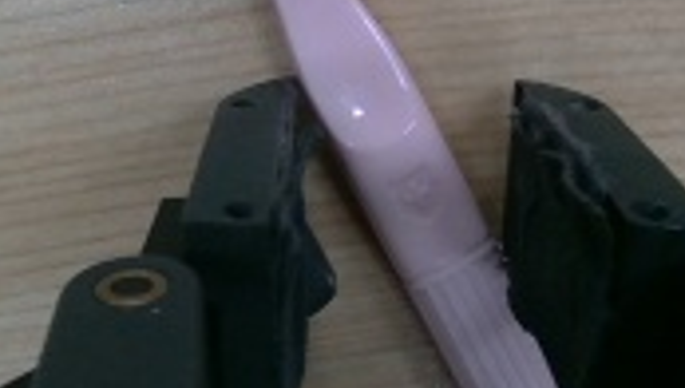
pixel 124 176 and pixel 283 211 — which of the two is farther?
pixel 124 176

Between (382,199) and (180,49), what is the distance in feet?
0.11

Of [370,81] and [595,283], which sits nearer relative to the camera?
[595,283]

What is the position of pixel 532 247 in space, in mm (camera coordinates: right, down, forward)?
(19, 5, 88)

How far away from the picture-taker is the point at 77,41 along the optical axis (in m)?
0.10

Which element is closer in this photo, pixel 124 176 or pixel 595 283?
pixel 595 283

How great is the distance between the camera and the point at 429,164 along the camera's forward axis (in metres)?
0.09

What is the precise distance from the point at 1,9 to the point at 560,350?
0.246ft

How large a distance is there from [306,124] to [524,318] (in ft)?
0.10

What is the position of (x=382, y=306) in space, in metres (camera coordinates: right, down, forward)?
(0.005, 0.015, 0.114)

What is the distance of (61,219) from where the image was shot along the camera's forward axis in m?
0.11

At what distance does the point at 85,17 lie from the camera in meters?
0.10

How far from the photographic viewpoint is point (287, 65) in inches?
4.05

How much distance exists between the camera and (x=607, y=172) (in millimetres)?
77

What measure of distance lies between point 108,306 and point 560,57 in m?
0.07

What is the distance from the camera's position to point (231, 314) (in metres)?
0.07

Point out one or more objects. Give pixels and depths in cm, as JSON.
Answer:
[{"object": "pink toothbrush", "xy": [354, 65], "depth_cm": 9.6}]

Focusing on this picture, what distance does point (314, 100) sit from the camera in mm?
93
